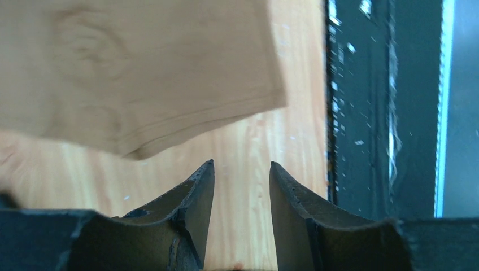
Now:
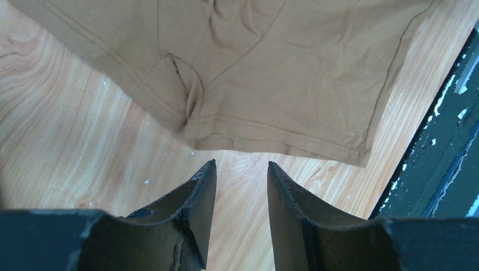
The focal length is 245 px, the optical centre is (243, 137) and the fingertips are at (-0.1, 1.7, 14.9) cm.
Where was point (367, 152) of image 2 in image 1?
[280, 91]
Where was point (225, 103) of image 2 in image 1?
[135, 119]
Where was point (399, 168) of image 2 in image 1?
[329, 89]
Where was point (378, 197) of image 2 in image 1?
[323, 124]
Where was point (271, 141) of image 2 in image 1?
[193, 126]
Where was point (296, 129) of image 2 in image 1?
[207, 106]
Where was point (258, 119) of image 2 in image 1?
[171, 115]
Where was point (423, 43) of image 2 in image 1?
out of view
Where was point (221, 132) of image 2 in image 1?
[149, 139]
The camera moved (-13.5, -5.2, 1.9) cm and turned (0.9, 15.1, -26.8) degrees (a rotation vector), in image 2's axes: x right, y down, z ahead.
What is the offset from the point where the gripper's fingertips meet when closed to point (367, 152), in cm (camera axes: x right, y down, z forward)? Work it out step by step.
Same point in image 1: (280, 91)
Lens distortion: small
Corrected for the turn = (280, 91) rotated by (-0.9, -15.1, 26.8) degrees = (233, 102)
Parallax in x = 233 - 367 = -134 px
Pixels from centre = 233 - 243 = -10 px
Depth = (focal length * move right - pixels from centre * move ahead) / parallax = (245 * (-13.5) - (-10) * 1.9) / (-134) = (-3307.5 - (-19)) / (-134) = -3288.5 / (-134) = 24.5 cm
Right of the camera = (x - centre x) * depth / focal length = (367 - 243) * 24.5 / 245 = 12.4 cm
Down from the camera = (y - centre y) * depth / focal length = (152 - 137) * 24.5 / 245 = 1.5 cm
From the fingertips = (right, down, depth) - fingertips = (12.4, 1.5, 24.5) - (-0.1, 1.7, 14.9) = (12.5, -0.2, 9.6) cm
Between the fingers? no
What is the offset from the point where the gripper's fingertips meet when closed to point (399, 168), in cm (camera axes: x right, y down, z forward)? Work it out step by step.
Same point in image 1: (329, 89)
Lens distortion: small
Corrected for the turn = (329, 89) rotated by (-0.9, -15.1, 26.8) degrees = (274, 123)
Parallax in x = 274 - 399 = -125 px
Pixels from centre = 274 - 243 = 31 px
Depth = (focal length * move right - pixels from centre * move ahead) / parallax = (245 * (-13.5) - 31 * 1.9) / (-125) = (-3307.5 - 58.9) / (-125) = -3366.4 / (-125) = 26.9 cm
Right of the camera ~ 17.3 cm
Down from the camera ~ 3.4 cm
From the fingertips = (right, down, depth) - fingertips = (17.3, 3.4, 26.9) - (-0.1, 1.7, 14.9) = (17.4, 1.7, 12.0) cm
Between the fingers? no
